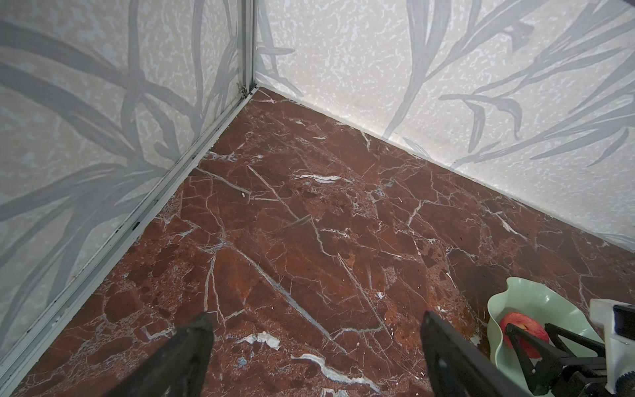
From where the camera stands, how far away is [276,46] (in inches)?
20.33

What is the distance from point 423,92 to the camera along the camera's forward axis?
504 mm

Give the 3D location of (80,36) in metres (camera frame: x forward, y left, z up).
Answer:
(0.227, 0.241, 0.154)

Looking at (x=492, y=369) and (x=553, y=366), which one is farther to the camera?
(x=553, y=366)

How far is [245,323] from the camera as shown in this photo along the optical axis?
11.70 inches

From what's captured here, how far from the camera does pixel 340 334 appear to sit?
32.0 cm

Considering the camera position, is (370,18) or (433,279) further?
(370,18)

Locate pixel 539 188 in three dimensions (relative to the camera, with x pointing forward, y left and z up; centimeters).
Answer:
(59.5, -59.8, 2.2)

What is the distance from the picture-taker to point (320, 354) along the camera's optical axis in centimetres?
30.1

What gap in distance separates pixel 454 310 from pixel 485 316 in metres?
0.06

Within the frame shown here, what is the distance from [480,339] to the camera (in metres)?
0.37

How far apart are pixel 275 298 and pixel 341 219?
0.17 m

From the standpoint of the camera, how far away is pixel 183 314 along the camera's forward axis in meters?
0.28

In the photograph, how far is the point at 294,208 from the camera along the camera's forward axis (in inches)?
15.90

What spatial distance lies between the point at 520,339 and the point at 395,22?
544 millimetres

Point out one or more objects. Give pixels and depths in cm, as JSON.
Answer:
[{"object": "red apple", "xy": [522, 326], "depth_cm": 34.6}]

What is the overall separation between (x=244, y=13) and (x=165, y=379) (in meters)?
0.56
